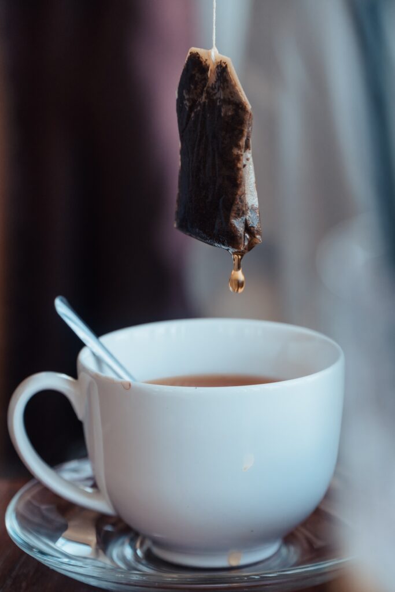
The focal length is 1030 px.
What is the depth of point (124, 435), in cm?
33.1
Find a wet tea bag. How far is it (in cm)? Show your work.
Location: (216, 157)
Endpoints: (203, 49), (233, 291)
Size in the image = √((233 - 203)² + (291 - 49)²) = 244 px
Actual size ≈ 7.2 cm
Distance from the camera = focal length · actual size / size in the image = 1030 · 7.2 / 244 = 30.4 cm
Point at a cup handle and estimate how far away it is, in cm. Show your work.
Location: (30, 453)
Endpoints: (28, 377), (74, 503)
Size in the image = √((74 - 28)² + (503 - 377)²) = 134 px
Actual size ≈ 4.7 cm
Distance from the camera = focal length · actual size / size in the image = 1030 · 4.7 / 134 = 36.1 cm
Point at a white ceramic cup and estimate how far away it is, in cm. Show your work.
Location: (202, 435)
Endpoints: (13, 442), (340, 428)
Size in the image = √((340 - 13)² + (442 - 428)²) = 327 px
Actual size ≈ 10.6 cm
Distance from the camera = focal length · actual size / size in the image = 1030 · 10.6 / 327 = 33.4 cm
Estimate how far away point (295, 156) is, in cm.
43.4
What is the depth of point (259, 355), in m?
0.41
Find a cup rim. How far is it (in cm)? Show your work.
Location: (219, 388)
Endpoints: (77, 359), (342, 350)
Size in the image = √((342 - 77)² + (359 - 350)²) = 265 px
Actual size ≈ 9.0 cm
Distance from the camera = focal length · actual size / size in the image = 1030 · 9.0 / 265 = 35.0 cm
